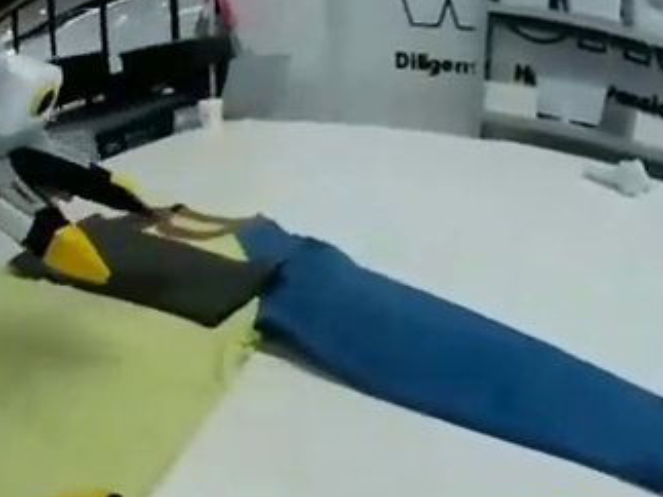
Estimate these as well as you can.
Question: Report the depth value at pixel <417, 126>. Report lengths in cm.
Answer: 266.5 centimeters.

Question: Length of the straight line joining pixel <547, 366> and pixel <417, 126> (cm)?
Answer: 258.0 centimeters.

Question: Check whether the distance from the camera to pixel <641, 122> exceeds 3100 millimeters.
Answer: No.

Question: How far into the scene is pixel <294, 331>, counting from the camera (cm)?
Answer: 28.9 centimeters.

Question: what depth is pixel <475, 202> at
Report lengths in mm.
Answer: 581 millimeters.

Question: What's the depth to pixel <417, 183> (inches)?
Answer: 25.6 inches.

